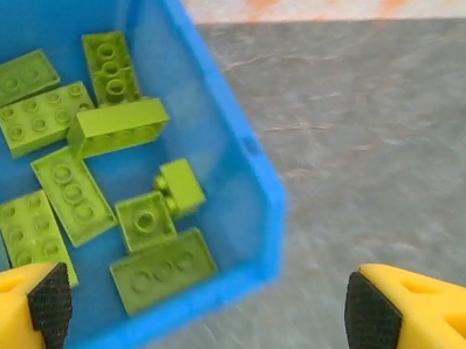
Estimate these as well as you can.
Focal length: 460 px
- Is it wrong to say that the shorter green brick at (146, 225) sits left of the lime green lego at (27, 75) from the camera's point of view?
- yes
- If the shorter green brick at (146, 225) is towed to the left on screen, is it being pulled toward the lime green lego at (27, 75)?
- yes
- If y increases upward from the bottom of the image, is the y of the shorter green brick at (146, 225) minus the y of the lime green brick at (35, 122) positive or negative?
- negative
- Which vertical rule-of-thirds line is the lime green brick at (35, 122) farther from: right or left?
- right
